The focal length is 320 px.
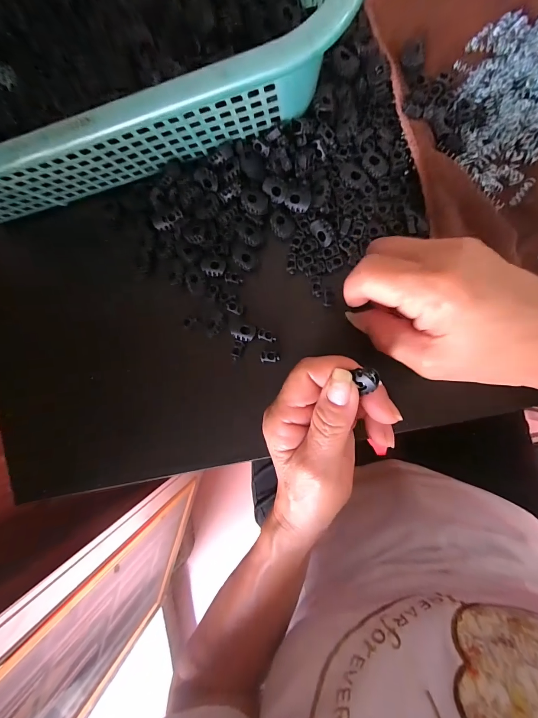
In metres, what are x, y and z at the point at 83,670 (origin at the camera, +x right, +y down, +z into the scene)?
(-0.344, 0.579, 0.592)

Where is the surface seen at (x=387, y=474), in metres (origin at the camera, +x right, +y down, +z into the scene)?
(0.136, 0.132, 0.363)

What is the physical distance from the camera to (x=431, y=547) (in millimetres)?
295

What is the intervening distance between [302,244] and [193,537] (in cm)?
108.2

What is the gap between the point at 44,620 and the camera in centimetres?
40.5

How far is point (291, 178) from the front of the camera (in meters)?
0.242

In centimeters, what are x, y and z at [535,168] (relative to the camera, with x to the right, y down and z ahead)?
(18.9, -13.5, 22.4)

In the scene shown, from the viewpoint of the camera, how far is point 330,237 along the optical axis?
9.62 inches

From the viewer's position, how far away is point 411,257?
169 millimetres

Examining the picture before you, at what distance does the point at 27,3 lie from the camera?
0.878 feet

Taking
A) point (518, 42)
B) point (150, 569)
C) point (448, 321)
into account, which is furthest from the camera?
point (150, 569)

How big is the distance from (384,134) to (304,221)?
86 mm

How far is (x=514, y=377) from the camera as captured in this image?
0.565 feet

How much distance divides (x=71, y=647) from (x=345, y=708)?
54.8 cm

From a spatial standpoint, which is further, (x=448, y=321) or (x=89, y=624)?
(x=89, y=624)

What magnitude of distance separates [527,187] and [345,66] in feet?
0.523

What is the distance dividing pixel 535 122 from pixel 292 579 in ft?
1.236

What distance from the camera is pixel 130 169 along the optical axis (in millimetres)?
252

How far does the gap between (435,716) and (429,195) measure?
32.6 cm

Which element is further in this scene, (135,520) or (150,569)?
(150,569)

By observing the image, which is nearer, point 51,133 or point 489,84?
point 51,133

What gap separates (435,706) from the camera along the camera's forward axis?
184 mm

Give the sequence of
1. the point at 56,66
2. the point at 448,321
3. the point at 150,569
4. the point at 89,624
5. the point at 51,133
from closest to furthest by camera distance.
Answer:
the point at 448,321, the point at 51,133, the point at 56,66, the point at 89,624, the point at 150,569
